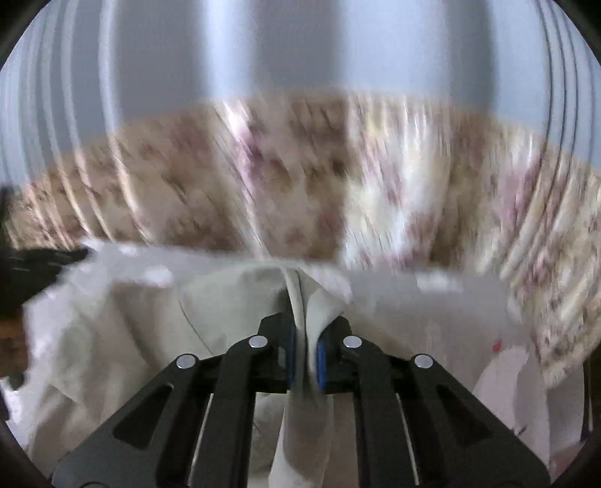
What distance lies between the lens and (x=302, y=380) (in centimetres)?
8.1

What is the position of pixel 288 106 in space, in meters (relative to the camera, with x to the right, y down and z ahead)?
(-0.018, -0.186, 0.284)

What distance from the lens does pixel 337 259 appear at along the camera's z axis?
1.646 ft

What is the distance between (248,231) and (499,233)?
47.7 centimetres

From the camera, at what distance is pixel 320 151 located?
354 millimetres

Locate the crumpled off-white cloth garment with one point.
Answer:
(124, 330)

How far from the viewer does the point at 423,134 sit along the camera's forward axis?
24.8 cm

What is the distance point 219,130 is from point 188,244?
0.249 metres

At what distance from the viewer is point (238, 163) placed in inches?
13.12

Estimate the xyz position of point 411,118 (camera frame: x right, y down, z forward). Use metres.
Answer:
(0.144, -0.159, 0.248)

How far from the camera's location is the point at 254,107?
0.892 feet

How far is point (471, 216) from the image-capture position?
37.4 cm

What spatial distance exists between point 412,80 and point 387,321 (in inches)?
11.99

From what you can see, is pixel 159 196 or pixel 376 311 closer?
pixel 376 311

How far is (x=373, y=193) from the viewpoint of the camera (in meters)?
0.364

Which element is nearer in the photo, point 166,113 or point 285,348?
point 285,348

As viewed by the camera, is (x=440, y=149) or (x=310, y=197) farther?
(x=310, y=197)
